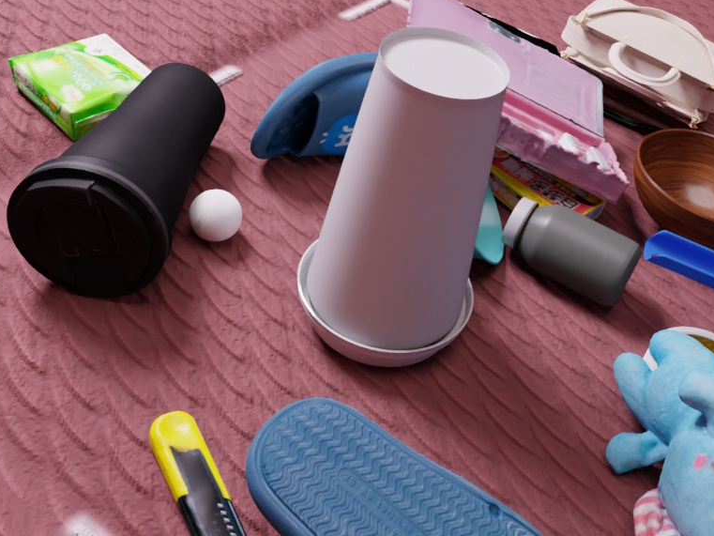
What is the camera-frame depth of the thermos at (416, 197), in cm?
58.9
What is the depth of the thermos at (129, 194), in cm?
65.4
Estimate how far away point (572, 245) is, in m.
0.690
